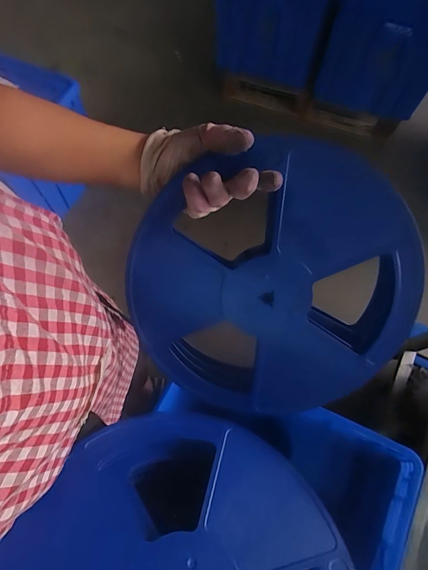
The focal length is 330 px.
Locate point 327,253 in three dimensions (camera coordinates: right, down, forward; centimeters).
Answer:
(12.5, -3.5, 36.8)

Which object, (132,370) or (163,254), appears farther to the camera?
(132,370)

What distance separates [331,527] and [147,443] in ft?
0.67

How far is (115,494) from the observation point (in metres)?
0.31

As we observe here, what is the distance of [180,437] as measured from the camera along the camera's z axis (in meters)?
0.35

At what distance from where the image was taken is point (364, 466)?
0.79 meters

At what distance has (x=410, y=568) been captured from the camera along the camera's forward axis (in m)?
0.65

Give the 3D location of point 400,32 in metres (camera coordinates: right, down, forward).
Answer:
(0.712, -0.964, 1.317)

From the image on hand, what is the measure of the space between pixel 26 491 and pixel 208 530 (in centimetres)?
16.9

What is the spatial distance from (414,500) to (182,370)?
1.936 ft

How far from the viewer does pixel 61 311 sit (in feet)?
0.77

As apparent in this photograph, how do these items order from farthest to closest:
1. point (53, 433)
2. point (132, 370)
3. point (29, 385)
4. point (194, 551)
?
point (132, 370)
point (194, 551)
point (53, 433)
point (29, 385)

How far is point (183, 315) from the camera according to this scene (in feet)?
1.31

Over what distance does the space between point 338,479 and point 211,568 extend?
0.62 metres

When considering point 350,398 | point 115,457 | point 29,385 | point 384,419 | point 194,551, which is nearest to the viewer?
point 29,385

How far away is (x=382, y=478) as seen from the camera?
0.78m

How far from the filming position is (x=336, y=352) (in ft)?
1.28

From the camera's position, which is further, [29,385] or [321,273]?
[321,273]

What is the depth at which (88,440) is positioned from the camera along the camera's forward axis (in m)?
0.32

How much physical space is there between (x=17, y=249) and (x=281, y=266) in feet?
0.83

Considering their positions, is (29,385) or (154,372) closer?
(29,385)

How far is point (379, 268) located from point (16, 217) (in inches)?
13.79

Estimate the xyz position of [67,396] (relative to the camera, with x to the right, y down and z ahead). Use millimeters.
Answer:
(-105, 80, 227)
